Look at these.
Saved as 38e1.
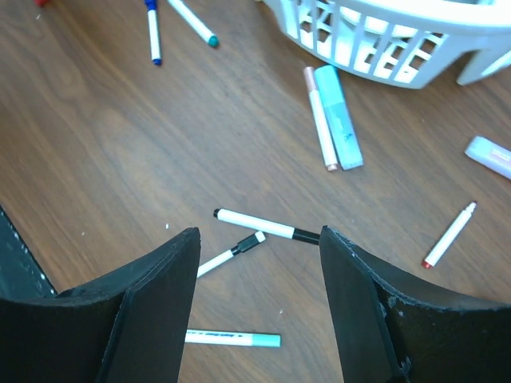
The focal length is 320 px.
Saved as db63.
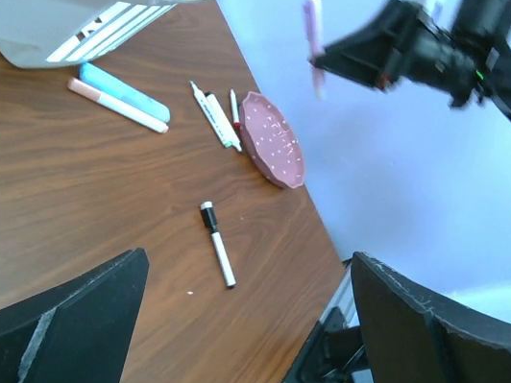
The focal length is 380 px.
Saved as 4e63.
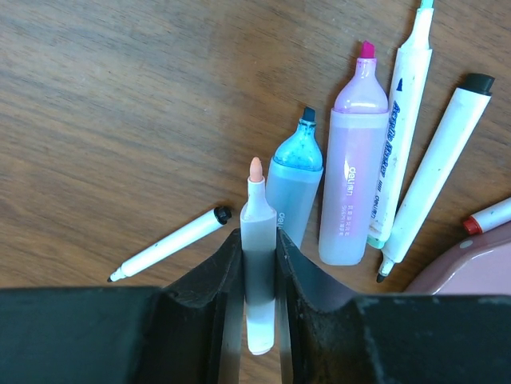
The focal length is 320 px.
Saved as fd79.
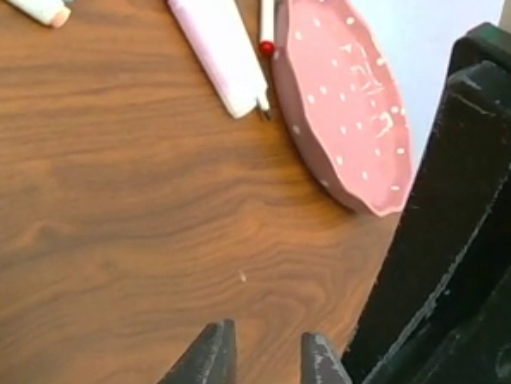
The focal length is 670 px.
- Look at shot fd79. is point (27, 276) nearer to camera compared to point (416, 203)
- No.
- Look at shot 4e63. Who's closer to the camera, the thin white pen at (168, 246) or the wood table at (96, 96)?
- Looks like the wood table.
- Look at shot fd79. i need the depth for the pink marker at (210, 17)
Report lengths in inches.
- 16.3 inches.
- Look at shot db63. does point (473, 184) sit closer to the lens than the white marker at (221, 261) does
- No.
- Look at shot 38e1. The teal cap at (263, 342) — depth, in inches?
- It's about 13.3 inches away.
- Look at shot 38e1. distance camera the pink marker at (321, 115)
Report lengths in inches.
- Looks like 13.8 inches.
